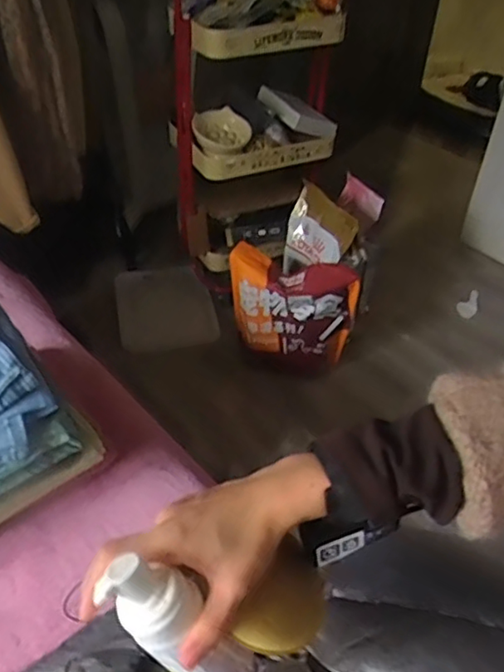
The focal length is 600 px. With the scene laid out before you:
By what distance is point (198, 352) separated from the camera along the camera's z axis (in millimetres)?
1634

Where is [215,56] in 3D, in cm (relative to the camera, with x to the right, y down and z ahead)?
(-8.4, -64.5, 141.7)

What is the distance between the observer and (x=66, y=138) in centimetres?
137.0

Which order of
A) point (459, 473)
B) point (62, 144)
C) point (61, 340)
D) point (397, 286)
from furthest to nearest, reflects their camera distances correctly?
point (397, 286), point (62, 144), point (61, 340), point (459, 473)

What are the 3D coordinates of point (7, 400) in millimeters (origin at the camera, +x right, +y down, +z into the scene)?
(-261, 69, 640)

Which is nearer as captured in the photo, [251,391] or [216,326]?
[251,391]

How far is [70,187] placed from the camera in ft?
4.803

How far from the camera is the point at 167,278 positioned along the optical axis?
1.846 meters

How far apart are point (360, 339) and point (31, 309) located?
90.9cm

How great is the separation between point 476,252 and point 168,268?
3.267 feet

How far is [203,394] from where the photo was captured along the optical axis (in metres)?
1.515

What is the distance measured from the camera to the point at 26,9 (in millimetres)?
1186

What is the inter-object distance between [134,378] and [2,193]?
52.1cm

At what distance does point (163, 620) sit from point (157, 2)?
165.6 centimetres

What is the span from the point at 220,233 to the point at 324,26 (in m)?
0.587

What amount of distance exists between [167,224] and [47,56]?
757 millimetres

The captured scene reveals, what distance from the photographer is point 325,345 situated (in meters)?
1.513

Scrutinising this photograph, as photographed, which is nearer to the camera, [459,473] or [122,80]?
[459,473]

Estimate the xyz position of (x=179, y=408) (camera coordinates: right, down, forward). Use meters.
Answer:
(-0.180, 0.181, 1.498)

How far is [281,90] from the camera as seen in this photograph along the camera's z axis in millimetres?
1669

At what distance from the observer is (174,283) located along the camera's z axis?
5.988 feet

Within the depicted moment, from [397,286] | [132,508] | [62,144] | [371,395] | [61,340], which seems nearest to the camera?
[132,508]

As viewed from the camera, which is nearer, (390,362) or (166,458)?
(166,458)
